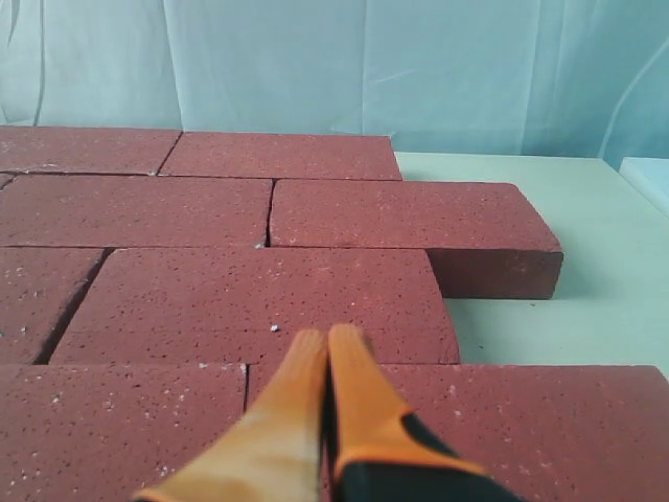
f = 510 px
Ranking the spot at (384, 427) and the spot at (124, 327) by depth, the farther comes out as the spot at (124, 327).
From the viewpoint, the spot at (238, 278) is farther than the spot at (584, 413) by approximately 3.5in.
Between the spot at (124, 136) and the spot at (238, 278), the distance is 11.5in.
Checking the spot at (119, 225) against the spot at (390, 344), the farther from the camera turns out to be the spot at (119, 225).
The distance from the spot at (390, 344) to the spot at (384, 427) is 9.4in.
In this image, the depth of the spot at (124, 136) is roughly 22.1in.
